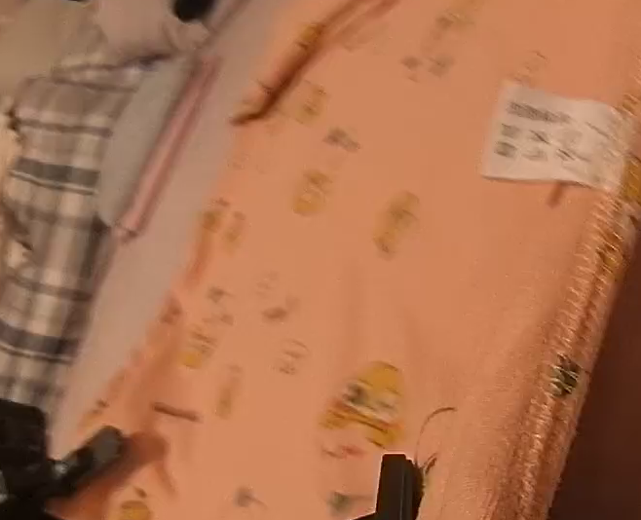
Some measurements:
- How far back from the lens is point [521, 410]? Answer in a sentence.
- In this image, the depth of point [521, 410] is roughly 0.084 m.
- How far back is point [60, 262] relative to point [615, 508], as seen by the camera? Answer in a sentence.
- Relative to point [615, 508], point [60, 262] is further back by 0.844 m.
- Tell me the distance from the viewpoint to point [590, 8]. Answer in a sentence.
- As far as I can tell, point [590, 8] is 0.148 m from the camera.
- please estimate depth for point [506, 242]
Answer in a sentence.
- The camera's distance to point [506, 242] comes out to 0.144 m.
- What's nearer the camera in this picture, point [45, 248] or point [395, 501]? Answer in a sentence.
- Of point [45, 248] and point [395, 501], the one in front from the camera's view is point [395, 501].
- How far does point [60, 262] sit from point [521, 410]? Answer in a sentence.
- Going straight from point [521, 410] to point [60, 262] covers 0.970 m.
